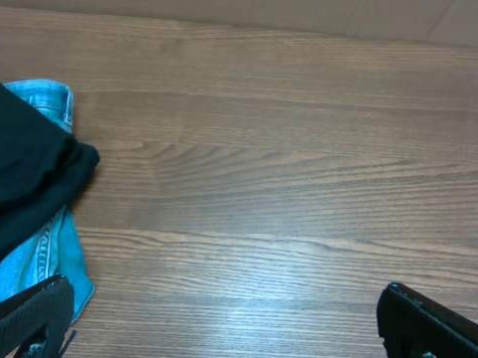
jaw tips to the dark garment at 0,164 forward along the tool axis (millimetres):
225
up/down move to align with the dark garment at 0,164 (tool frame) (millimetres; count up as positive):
-56
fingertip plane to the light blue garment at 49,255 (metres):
0.184
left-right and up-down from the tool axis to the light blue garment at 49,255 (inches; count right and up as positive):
-7.0, -5.4
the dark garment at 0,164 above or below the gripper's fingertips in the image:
above
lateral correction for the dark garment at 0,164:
left
